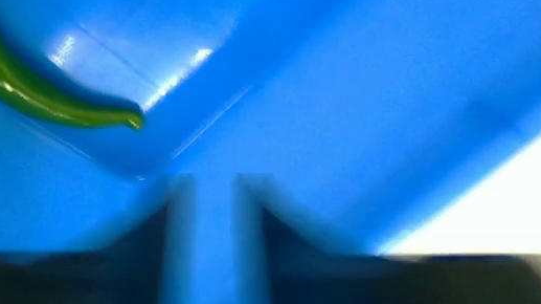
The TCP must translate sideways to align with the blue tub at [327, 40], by 67 millimeters to the right.
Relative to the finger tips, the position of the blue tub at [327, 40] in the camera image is higher.
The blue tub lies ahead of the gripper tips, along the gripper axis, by 107 millimeters.
